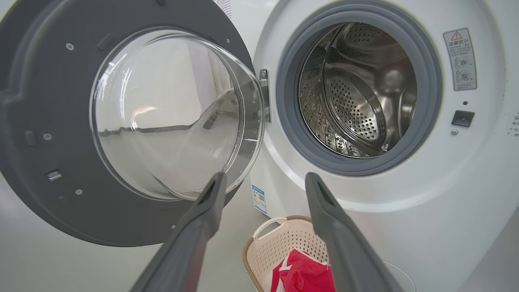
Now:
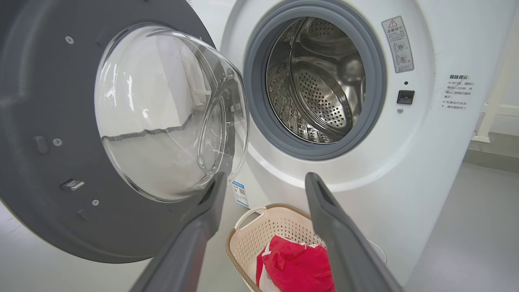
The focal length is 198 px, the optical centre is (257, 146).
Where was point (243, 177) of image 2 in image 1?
[263, 183]
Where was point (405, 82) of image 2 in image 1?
[464, 102]
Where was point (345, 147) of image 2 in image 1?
[383, 165]
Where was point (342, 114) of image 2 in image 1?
[375, 126]
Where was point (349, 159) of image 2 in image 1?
[385, 179]
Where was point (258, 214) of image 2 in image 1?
[278, 224]
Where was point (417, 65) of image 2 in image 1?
[482, 84]
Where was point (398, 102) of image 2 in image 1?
[453, 123]
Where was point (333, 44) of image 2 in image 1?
[373, 52]
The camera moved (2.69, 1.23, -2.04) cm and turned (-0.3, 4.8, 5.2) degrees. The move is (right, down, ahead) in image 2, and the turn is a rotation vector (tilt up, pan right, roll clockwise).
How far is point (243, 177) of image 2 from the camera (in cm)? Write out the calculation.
In image 1: (263, 183)
Lens distortion: small
Corrected for the turn = (263, 183) rotated by (0.3, -4.8, -5.2) degrees = (250, 182)
Shift in x = 250 - 243 = 7 px, too small to triangulate
Estimated depth ≈ 67.6 cm
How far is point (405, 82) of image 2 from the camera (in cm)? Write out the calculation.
In image 1: (464, 102)
Lens distortion: too large to triangulate
Estimated depth ≈ 30.6 cm
